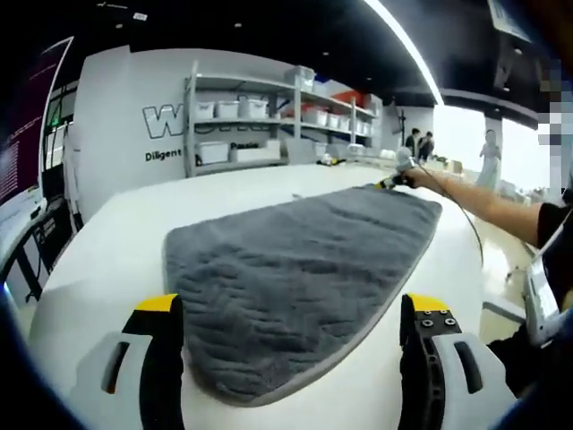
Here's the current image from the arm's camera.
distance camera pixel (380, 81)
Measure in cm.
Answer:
344.2cm from the camera.
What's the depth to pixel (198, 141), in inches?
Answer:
Close to 91.9in.
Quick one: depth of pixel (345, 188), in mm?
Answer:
Estimated at 655mm.
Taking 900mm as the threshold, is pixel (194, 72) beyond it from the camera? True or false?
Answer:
true
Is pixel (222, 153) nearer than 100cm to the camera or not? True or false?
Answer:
false
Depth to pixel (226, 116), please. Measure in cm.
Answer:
206.8cm, roughly.
